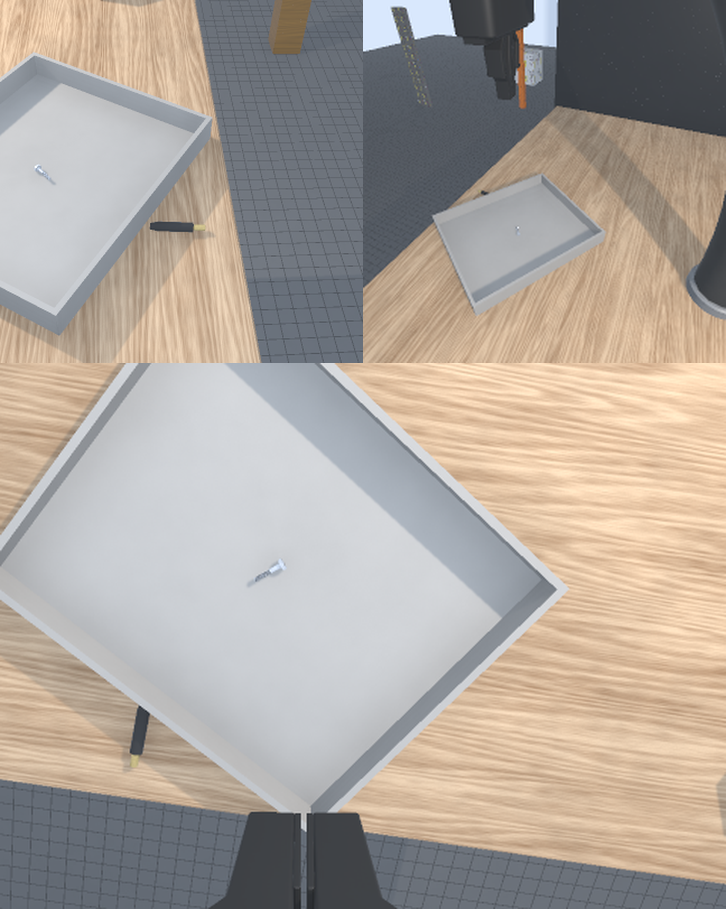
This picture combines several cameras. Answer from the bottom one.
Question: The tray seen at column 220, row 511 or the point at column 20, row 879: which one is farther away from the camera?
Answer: the point at column 20, row 879

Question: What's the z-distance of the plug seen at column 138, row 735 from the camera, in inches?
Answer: 16.5in

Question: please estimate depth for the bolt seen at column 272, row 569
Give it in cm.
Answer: 39.4cm

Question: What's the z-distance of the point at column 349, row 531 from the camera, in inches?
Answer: 15.6in

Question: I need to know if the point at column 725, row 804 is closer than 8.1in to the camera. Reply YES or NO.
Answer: NO

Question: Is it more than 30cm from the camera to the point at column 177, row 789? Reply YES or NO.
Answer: YES

